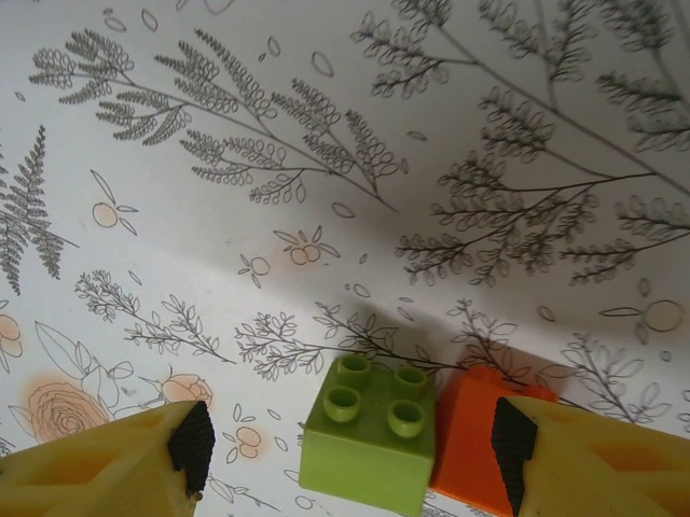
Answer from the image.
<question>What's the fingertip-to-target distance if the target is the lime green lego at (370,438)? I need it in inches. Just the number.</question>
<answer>0.4</answer>
